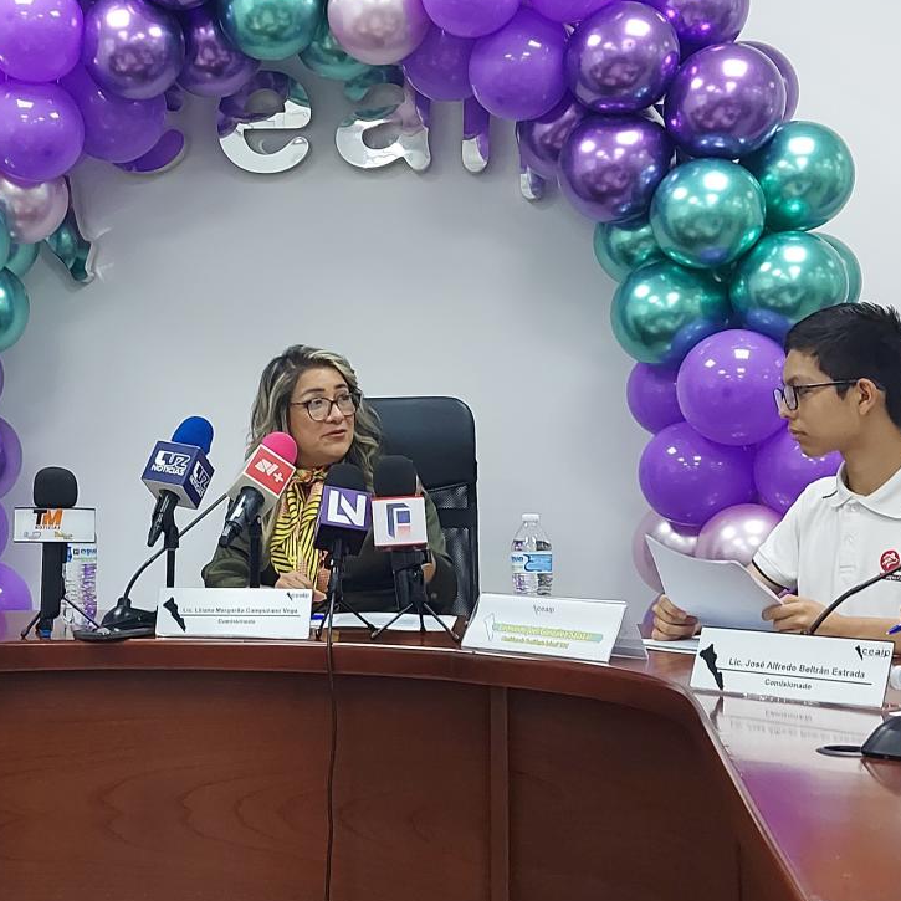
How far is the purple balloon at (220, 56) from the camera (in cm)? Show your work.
Edge pixels: (206, 8), (206, 98)
Real size ≈ 19.9 cm
Size in the image = 98 − 8 = 90 px
Focal length ≈ 1530 px
Depth = focal length × real size / size in the image = 1530 × 19.9 / 90 = 338.3 cm
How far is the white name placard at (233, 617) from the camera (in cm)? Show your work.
Edge pixels: (156, 612), (311, 615)
Real size ≈ 23.4 cm
Size in the image = √((311 − 156)² + (615 − 612)²) = 155 px
Depth = focal length × real size / size in the image = 1530 × 23.4 / 155 = 231.0 cm
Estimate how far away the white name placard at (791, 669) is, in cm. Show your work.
Edge pixels: (693, 659), (888, 677)
Real size ≈ 20.9 cm
Size in the image = √((888 − 693)² + (677 − 659)²) = 196 px
Depth = focal length × real size / size in the image = 1530 × 20.9 / 196 = 163.1 cm
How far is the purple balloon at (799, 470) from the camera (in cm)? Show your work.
Edge pixels: (766, 506), (833, 454)
Real size ≈ 17.3 cm
Size in the image = √((833 − 766)² + (506 − 454)²) = 85 px
Depth = focal length × real size / size in the image = 1530 × 17.3 / 85 = 311.4 cm
